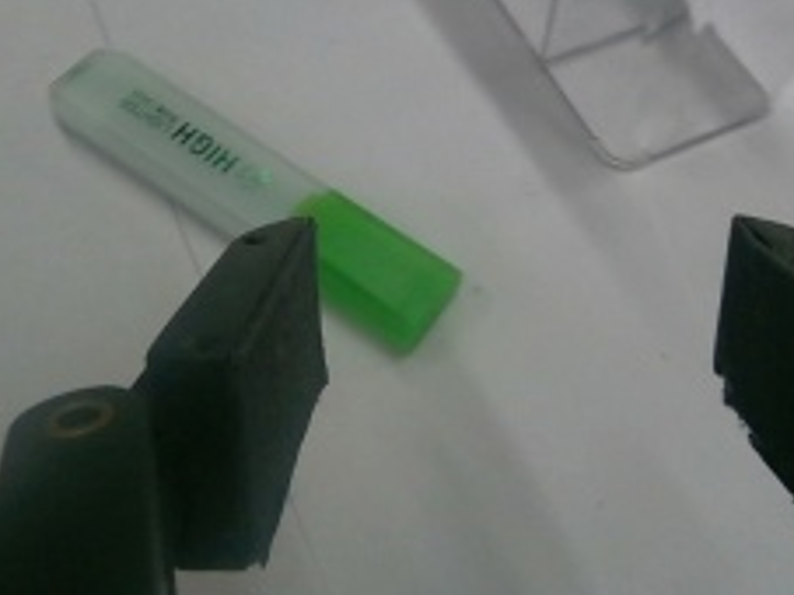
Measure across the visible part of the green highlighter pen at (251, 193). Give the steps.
Real span: about 2.3 cm
Endpoints: (224, 234), (277, 155)
Apparent span = sqrt((277 - 224)^2 + (234 - 155)^2) = 95 px
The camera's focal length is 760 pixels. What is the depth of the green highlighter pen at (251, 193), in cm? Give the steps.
Depth = focal length * real span / apparent span = 760 * 2.3 / 95 = 18.4 cm
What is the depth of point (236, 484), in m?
0.071
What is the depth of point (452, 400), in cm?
17.7
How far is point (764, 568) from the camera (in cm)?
16.2
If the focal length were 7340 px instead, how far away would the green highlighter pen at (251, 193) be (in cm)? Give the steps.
Depth = focal length * real span / apparent span = 7340 * 2.3 / 95 = 177.7 cm
